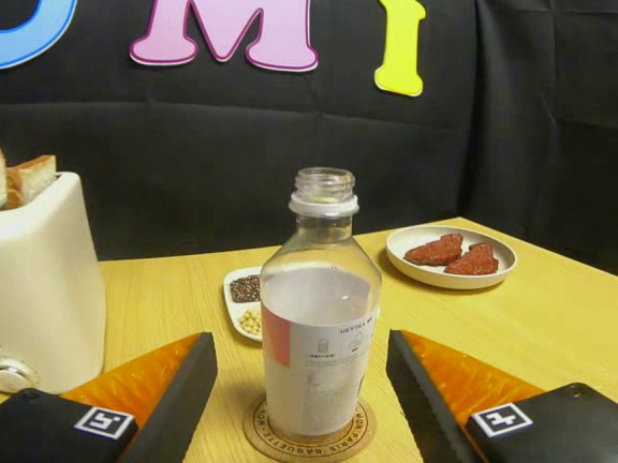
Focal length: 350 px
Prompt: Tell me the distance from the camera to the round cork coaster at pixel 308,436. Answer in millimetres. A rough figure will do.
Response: 197 millimetres

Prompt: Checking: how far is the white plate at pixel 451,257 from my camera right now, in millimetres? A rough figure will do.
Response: 501 millimetres

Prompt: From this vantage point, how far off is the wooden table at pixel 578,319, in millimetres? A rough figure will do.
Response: 336 millimetres

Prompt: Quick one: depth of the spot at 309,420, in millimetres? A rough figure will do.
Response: 189 millimetres

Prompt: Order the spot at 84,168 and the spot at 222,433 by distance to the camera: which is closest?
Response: the spot at 222,433

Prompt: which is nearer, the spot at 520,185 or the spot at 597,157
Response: the spot at 597,157

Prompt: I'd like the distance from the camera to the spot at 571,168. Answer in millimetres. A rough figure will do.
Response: 774 millimetres

